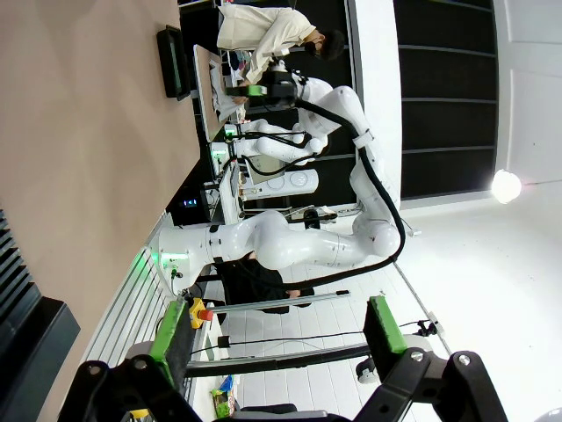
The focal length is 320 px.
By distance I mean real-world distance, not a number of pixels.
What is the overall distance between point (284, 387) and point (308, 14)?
4704mm

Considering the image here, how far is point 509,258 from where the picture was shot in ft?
11.561

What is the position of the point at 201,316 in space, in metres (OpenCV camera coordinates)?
(-0.259, 0.332, 0.987)

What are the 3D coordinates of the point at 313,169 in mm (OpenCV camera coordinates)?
(519, -741, 5008)

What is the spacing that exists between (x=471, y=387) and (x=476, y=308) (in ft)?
12.029

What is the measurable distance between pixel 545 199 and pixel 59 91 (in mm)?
6037

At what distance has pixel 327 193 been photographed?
17.382ft

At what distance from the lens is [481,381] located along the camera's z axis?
89 millimetres

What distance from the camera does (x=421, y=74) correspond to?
437.7 centimetres

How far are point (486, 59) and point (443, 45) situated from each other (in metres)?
0.957

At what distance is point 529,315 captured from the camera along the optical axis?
2595 mm

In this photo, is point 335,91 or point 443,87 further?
point 443,87

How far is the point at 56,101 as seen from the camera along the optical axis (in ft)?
0.877

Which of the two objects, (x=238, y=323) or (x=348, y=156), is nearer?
(x=238, y=323)

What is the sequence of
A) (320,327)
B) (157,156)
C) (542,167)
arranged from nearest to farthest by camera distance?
(157,156) < (320,327) < (542,167)

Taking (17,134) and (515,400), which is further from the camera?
(515,400)

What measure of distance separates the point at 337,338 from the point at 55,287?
3.200 meters

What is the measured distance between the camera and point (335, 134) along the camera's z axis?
485.6 centimetres

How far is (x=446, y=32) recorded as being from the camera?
409.3cm

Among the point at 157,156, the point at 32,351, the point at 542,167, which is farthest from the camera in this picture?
the point at 542,167

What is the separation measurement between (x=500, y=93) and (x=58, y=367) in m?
6.464

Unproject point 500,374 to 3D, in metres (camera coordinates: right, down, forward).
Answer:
(1.983, 1.428, 2.122)

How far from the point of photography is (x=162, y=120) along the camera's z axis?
0.645 m
